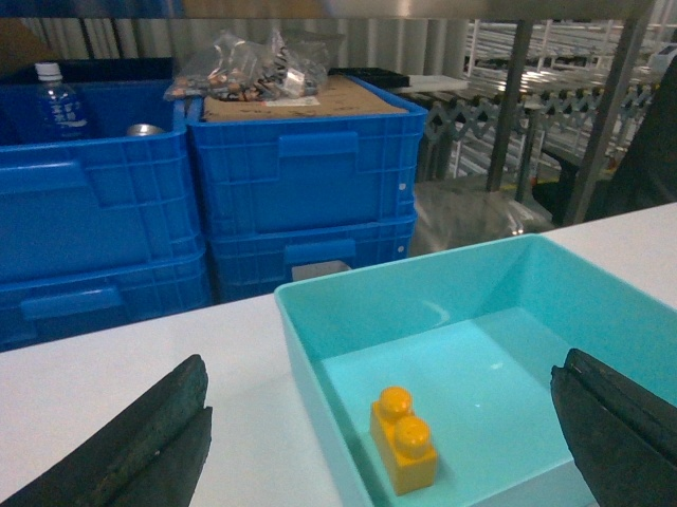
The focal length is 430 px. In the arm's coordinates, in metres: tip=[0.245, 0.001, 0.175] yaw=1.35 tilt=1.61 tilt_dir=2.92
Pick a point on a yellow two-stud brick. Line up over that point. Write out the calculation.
Yellow two-stud brick: at (402, 442)
Going straight down, the gripper lands: below the image
Offset right in the image: about 0.030 m
Offset up in the image: about 0.128 m
Image right, in the arm's axes = (cos(yaw), sin(yaw)) = (cos(1.35), sin(1.35)) = (0.219, 0.976)
Image up, in the arm's axes = (-sin(yaw), cos(yaw)) = (-0.976, 0.219)
Move = offset right * image right + offset up * image up = 0.030 * (0.219, 0.976) + 0.128 * (-0.976, 0.219) = (-0.118, 0.057) m
Goal = tip + move = (0.245, 0.001) + (-0.118, 0.057) = (0.127, 0.058) m
Distance to move = sqrt((-0.118)^2 + 0.057^2) = 0.131 m
Lined up before moving (within 0.02 m)? 0.131 >= 0.02, so no
